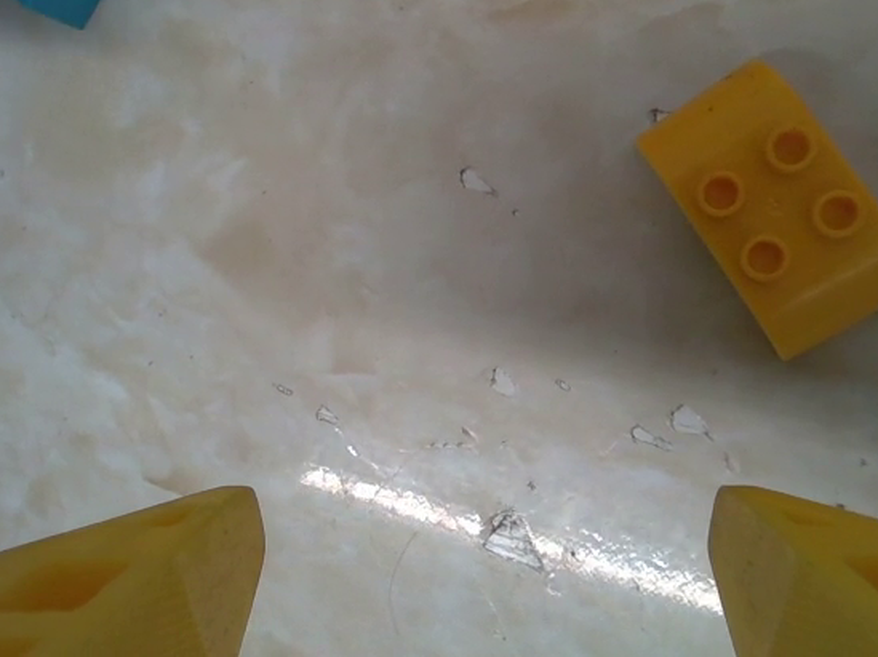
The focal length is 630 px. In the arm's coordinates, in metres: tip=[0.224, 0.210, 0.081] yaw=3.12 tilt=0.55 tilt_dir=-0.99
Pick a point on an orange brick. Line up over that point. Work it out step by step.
Orange brick: pixel (779, 210)
Spot straight below the gripper: (576, 414)
Error right in the picture ≈ 0.046 m
Error up in the picture ≈ 0.049 m
Picture right, in the arm's axes = (cos(yaw), sin(yaw)) = (cos(3.12), sin(3.12)) = (-1.000, 0.022)
Picture up, in the arm's axes = (-sin(yaw), cos(yaw)) = (-0.022, -1.000)
Move = error right × picture right + error up × picture up = 0.046 × (-1.000, 0.022) + 0.049 × (-0.022, -1.000) = (-0.047, -0.048) m
New position = tip + move = (0.224, 0.210) + (-0.047, -0.048) = (0.177, 0.162) m
Distance to move = √((-0.047)² + (-0.048)²) = 0.067 m
Lined up to begin with (within 0.02 m)? 0.067 ≥ 0.02, so no
